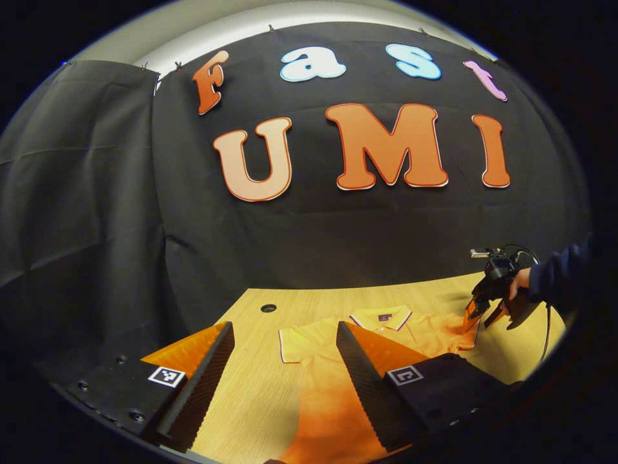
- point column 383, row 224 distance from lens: 0.66m
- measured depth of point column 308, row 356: 0.41m
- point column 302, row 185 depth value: 0.67m
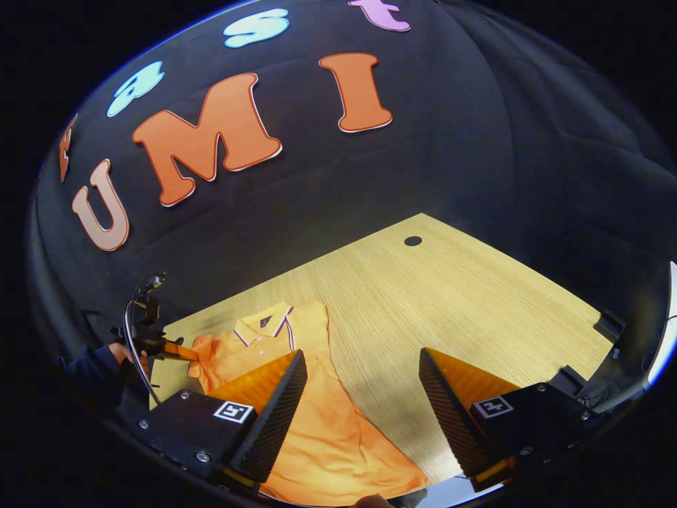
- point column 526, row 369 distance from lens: 0.20m
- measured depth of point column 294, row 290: 0.60m
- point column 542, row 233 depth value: 0.59m
